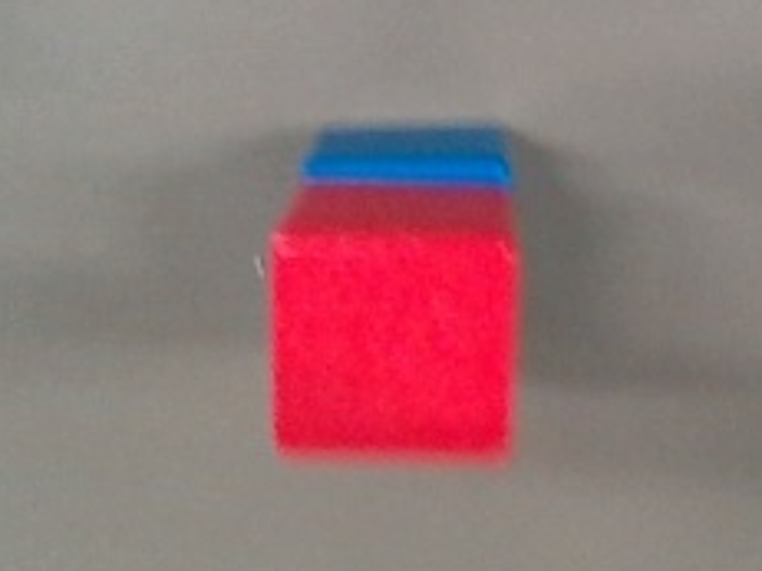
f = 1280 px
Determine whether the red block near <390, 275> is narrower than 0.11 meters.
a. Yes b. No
a
